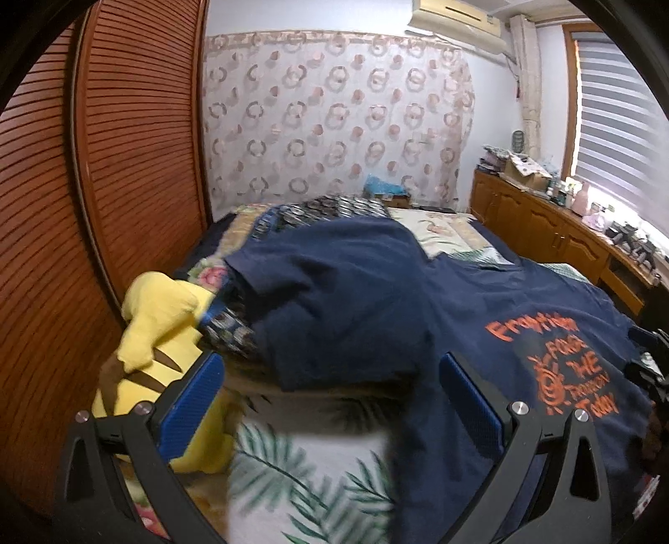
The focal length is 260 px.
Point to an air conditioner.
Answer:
(455, 16)

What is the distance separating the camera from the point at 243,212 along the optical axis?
48.96 inches

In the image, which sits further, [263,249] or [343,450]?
[263,249]

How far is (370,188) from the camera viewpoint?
195.2cm

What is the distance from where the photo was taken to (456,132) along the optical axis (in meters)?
1.749

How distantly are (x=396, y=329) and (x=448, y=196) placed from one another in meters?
2.278

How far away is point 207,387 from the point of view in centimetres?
9.0

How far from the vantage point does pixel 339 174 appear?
1.971 metres

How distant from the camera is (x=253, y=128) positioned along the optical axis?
1701 millimetres

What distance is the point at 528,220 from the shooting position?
1388 mm

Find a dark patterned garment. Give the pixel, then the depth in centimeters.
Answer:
(326,211), 35.5 centimeters

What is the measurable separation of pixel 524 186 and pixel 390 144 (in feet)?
3.633

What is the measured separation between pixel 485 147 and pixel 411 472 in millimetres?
2388

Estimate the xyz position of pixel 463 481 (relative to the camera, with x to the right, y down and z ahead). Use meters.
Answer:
(0.096, 0.149, 0.126)

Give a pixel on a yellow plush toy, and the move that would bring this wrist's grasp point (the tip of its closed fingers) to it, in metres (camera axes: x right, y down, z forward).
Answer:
(159, 334), offset (-0.278, 0.057, 0.209)

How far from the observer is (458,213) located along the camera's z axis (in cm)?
217.4

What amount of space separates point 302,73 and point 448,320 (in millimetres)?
2059

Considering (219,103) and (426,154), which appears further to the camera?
(426,154)

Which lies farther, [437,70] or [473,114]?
[473,114]

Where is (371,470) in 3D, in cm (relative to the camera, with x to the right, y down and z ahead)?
(2.9, 14.1, 14.9)
